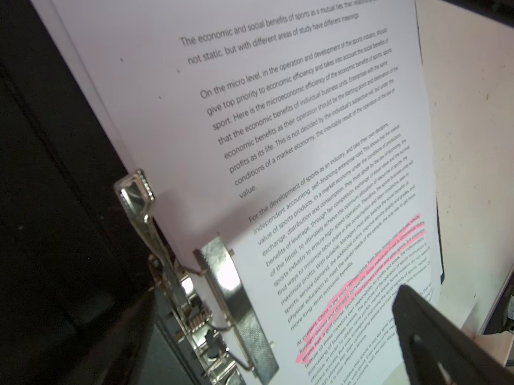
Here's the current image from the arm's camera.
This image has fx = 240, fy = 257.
(1) Distance from the jaw tips to the files at x=296, y=123 along the approach axis?
Solution: About 6.6 centimeters.
(2) Right or left: which way to slide the gripper toward the metal clip at x=233, y=304?
Solution: Left, that's it.
(3) What vertical correction in the tool frame aligns the tool tip with the metal clip at x=233, y=304?
Solution: Offset is 0.5 centimeters up.
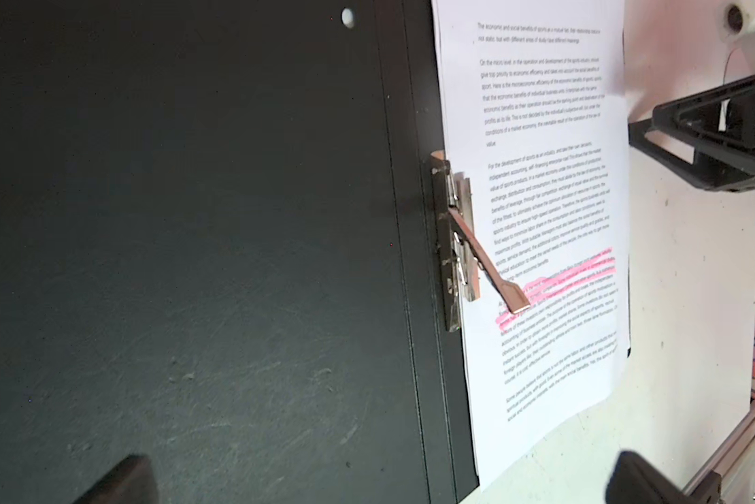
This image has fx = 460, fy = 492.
(4) Distance from the jaw tips to the clip at x=452, y=241 along the approach axis?
Solution: About 17.2 centimeters.
(5) Right or left: which way to slide the gripper toward the clip at x=452, y=241?
Solution: Right, that's it.
